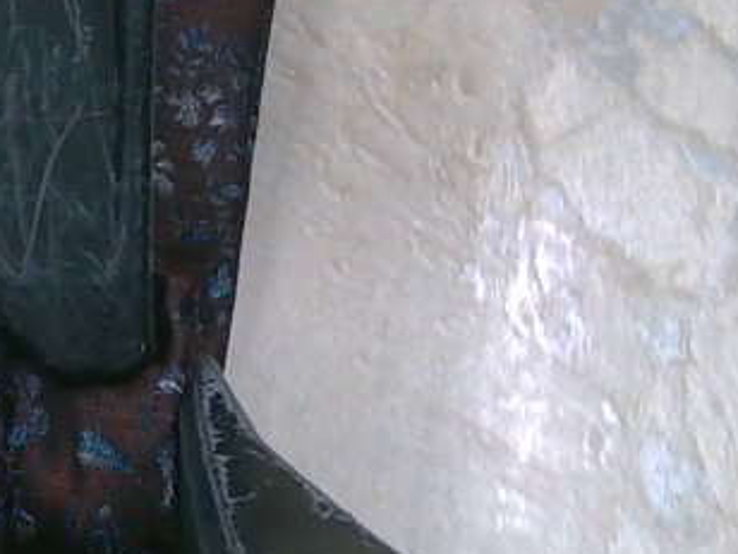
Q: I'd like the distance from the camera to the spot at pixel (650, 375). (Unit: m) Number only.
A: 0.175
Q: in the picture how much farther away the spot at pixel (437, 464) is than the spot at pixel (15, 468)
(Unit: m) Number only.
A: 0.042
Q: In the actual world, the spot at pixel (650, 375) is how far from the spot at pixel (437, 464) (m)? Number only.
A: 0.037
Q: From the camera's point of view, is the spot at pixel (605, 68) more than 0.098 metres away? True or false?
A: true
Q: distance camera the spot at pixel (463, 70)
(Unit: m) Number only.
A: 0.182
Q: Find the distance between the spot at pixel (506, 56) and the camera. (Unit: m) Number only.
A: 0.185
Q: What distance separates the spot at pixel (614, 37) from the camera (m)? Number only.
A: 0.191
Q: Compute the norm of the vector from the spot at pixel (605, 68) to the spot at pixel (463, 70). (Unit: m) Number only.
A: 0.025
